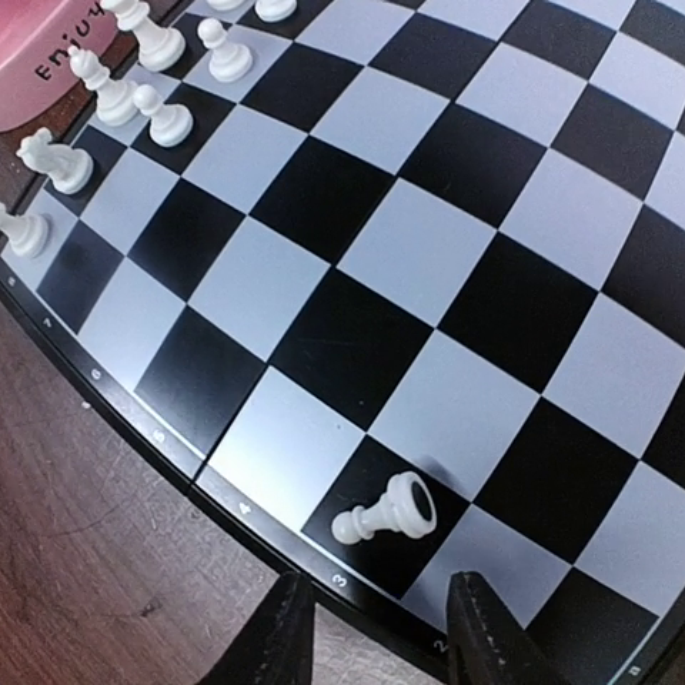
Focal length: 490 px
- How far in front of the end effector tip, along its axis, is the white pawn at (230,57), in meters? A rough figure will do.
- 0.11 m
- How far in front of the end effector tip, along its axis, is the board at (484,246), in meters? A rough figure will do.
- 0.06 m
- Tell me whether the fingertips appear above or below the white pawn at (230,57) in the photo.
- below
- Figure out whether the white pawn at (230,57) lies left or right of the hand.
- left
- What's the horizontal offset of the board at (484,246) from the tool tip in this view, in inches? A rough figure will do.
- right by 1 in
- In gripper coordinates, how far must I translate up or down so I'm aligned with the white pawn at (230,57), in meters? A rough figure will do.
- up by 0.12 m
